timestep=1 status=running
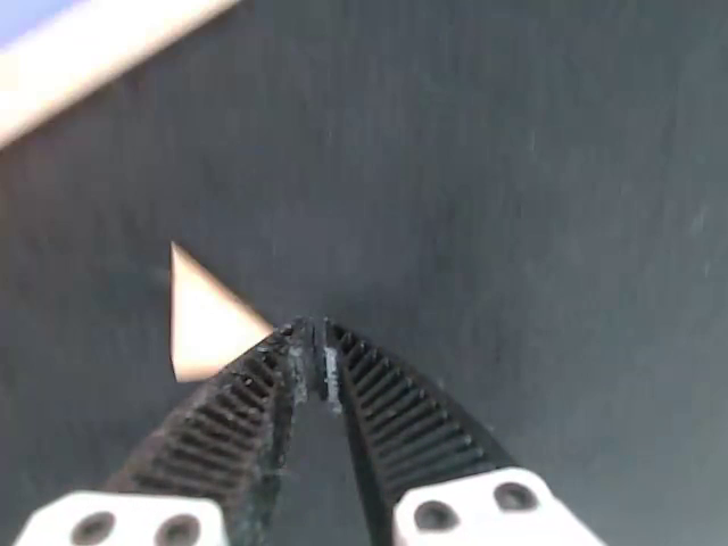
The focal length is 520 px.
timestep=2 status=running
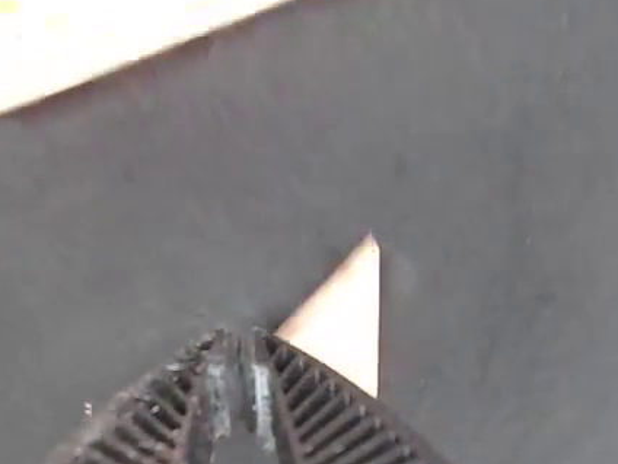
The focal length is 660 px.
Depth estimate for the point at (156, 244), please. 12.8 cm
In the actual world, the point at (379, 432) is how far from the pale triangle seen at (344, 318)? 4.7 cm
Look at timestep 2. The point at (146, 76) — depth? 11.5 cm
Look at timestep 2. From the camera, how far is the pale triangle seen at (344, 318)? 14.2 cm
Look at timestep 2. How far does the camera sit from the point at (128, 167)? 12.0 cm
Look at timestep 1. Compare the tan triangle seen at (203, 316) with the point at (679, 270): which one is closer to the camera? the tan triangle seen at (203, 316)
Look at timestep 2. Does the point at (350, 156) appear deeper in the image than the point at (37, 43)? yes
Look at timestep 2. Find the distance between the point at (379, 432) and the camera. 9.7 cm
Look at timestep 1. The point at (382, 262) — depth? 16.9 cm
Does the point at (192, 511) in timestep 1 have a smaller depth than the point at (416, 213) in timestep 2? yes
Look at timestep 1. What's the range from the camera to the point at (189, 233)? 13.9 cm
